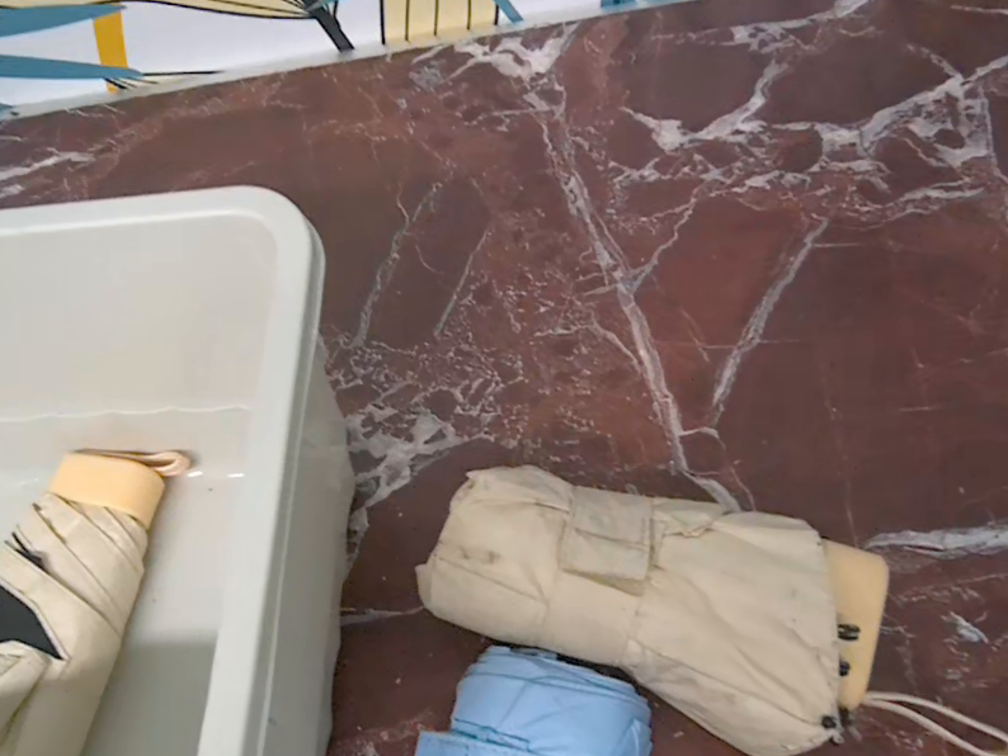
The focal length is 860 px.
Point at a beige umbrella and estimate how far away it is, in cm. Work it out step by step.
Pixel: (707, 599)
Opposite edges: (694, 718), (783, 518)
Size in pixels = √((783 − 694)² + (718 − 518)²) = 219 px
True size ≈ 7.4 cm
Distance = focal length × true size ÷ size in pixels = 860 × 7.4 ÷ 219 = 29.1 cm
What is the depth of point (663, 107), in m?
0.47
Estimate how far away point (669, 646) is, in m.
0.29
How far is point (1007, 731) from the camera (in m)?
0.31
